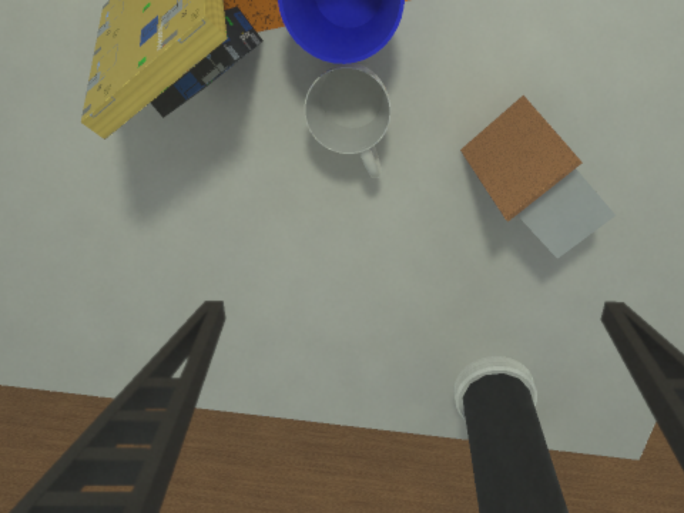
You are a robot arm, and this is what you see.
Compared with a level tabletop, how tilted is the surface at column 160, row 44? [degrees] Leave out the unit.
64

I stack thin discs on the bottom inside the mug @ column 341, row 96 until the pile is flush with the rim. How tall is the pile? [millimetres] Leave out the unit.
55

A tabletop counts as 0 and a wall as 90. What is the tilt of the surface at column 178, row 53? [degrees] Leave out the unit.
25

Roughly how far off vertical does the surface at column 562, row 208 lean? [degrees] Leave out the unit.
90

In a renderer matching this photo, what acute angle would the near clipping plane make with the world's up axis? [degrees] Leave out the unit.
63

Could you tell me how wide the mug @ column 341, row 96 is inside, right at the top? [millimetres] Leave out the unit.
68

